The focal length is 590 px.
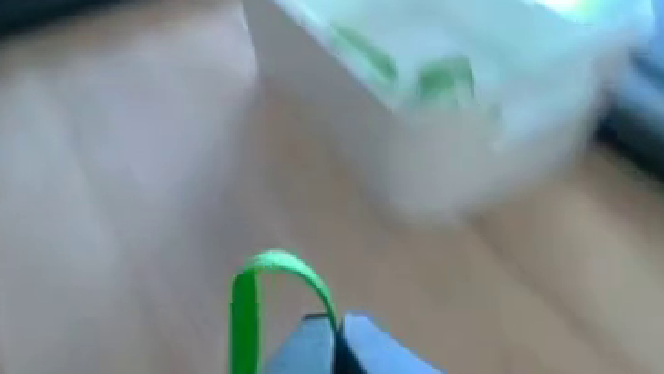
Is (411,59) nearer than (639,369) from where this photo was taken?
No

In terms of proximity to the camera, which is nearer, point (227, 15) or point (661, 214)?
point (661, 214)

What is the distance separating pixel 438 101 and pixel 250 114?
0.15 m

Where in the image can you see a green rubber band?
[272, 320]

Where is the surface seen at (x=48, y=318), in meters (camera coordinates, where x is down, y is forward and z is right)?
(0.061, 0.259, -0.131)

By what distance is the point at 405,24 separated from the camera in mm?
417

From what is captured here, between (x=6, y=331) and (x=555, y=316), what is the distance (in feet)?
0.81

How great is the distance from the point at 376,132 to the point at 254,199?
8.3 centimetres

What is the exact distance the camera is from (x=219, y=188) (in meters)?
0.32

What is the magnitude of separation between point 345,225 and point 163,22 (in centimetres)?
24.3

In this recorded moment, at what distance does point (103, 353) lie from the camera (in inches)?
9.72

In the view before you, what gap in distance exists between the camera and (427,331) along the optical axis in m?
0.26

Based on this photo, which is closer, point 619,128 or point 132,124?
point 619,128

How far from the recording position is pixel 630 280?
0.896 ft

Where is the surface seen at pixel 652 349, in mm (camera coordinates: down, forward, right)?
(67, 248, 131)

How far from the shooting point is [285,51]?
322 mm

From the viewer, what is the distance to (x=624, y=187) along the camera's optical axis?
31.4 cm

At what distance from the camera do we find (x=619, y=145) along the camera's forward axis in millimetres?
323
